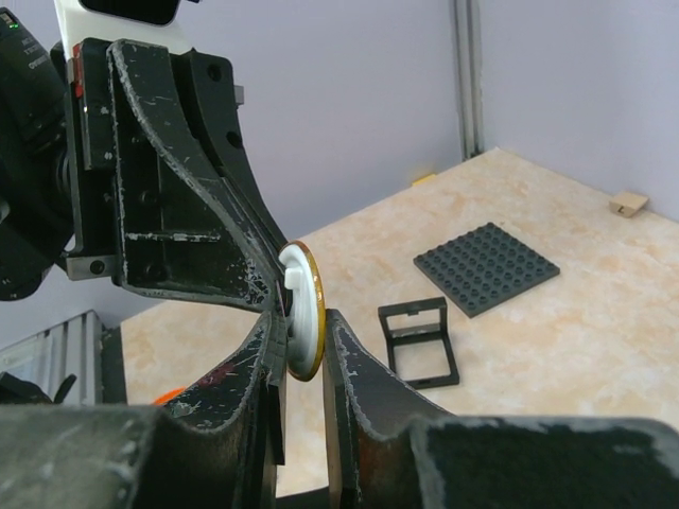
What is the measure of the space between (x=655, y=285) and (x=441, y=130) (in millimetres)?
448

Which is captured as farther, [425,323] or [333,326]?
[425,323]

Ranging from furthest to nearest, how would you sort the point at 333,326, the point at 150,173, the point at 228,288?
the point at 150,173
the point at 228,288
the point at 333,326

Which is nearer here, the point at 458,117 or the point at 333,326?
the point at 333,326

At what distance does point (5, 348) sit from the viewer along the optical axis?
0.68 metres

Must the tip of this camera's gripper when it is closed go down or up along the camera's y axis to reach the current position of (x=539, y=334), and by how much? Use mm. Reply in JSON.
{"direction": "down", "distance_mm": 65}

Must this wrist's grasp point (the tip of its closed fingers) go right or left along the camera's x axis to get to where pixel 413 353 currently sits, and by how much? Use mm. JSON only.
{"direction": "right", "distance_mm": 93}

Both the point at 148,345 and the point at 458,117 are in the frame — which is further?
the point at 458,117

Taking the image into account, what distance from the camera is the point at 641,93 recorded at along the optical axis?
0.56 meters

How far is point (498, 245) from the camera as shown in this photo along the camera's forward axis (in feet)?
2.01

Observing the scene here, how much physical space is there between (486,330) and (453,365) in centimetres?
6.8

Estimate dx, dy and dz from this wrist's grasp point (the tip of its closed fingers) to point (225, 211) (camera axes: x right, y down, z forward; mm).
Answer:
(-28, -36, 8)

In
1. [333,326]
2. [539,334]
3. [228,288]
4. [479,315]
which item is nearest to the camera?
[333,326]

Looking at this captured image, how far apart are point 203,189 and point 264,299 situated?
46 millimetres

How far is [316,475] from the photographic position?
0.43 meters

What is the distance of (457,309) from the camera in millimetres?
555

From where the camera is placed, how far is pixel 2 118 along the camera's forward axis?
0.21m

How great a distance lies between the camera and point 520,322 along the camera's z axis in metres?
0.52

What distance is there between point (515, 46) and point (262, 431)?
765 millimetres

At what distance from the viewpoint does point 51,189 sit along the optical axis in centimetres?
24.1

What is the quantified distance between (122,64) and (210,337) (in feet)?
1.59

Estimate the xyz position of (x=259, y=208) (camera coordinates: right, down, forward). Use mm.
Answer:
(-30, -17, 169)

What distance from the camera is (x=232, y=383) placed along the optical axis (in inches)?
3.34

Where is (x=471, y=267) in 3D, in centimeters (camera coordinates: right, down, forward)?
(16.7, 1.7, 59.2)

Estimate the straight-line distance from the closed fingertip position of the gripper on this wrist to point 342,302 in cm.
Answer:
46.8

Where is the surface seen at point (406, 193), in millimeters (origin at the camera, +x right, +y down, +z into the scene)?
(113, -103, 783)

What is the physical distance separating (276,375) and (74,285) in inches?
27.90
